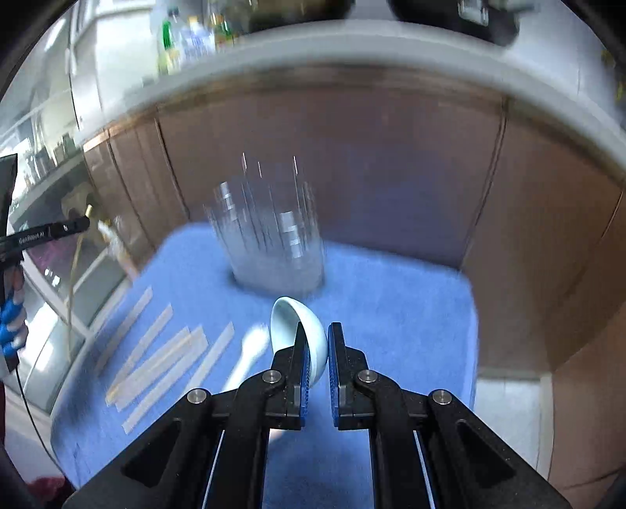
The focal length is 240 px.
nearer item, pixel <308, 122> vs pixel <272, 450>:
pixel <272, 450>
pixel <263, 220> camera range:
12.4 in
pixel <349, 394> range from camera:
2.8 in
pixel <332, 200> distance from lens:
14.1 in
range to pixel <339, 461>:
7.5 in
